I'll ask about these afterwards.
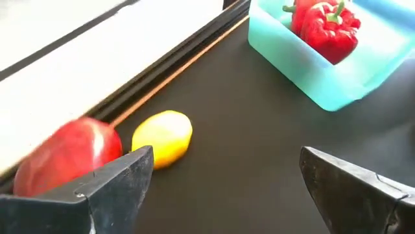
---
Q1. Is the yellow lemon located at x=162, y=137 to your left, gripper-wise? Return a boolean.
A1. True

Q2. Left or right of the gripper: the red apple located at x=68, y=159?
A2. Left.

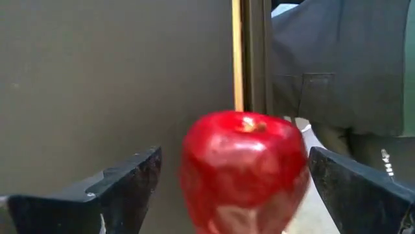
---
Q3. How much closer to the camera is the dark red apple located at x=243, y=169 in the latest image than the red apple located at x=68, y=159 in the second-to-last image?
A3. 6.7 centimeters.

